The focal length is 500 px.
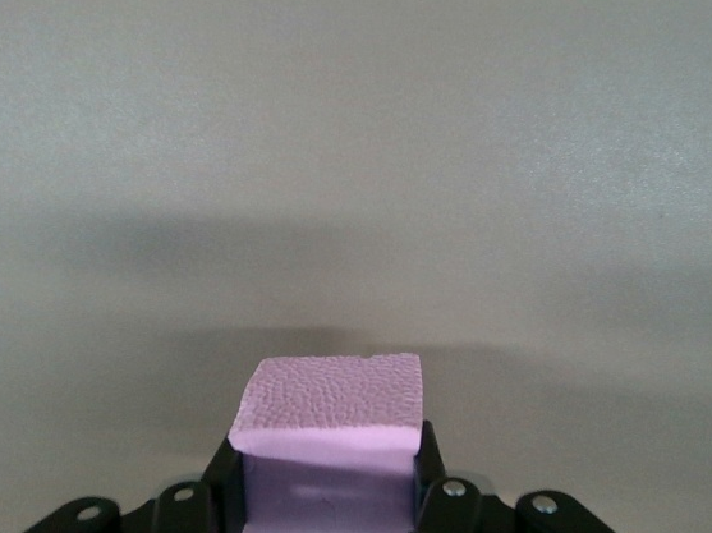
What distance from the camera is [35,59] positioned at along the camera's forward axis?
0.25 m

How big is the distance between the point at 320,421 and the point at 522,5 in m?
0.20

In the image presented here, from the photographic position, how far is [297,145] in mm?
243

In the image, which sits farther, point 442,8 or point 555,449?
point 555,449

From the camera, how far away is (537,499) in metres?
0.11

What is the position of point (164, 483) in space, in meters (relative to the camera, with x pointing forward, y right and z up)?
(0.276, -0.107, -0.121)

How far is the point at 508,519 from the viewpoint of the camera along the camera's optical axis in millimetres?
110

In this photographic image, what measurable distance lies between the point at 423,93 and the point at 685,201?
0.437ft

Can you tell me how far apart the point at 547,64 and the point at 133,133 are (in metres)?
0.20

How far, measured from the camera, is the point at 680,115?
22.3 centimetres

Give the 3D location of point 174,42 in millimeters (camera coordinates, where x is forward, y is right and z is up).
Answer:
(242, -89, 110)

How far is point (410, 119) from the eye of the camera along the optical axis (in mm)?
236

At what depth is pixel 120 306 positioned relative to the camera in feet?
0.87

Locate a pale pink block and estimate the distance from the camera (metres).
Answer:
(330, 400), 0.146 metres

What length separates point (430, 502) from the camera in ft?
0.36

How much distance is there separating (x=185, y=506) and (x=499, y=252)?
179mm

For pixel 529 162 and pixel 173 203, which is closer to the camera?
pixel 529 162

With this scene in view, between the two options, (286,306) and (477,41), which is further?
(286,306)
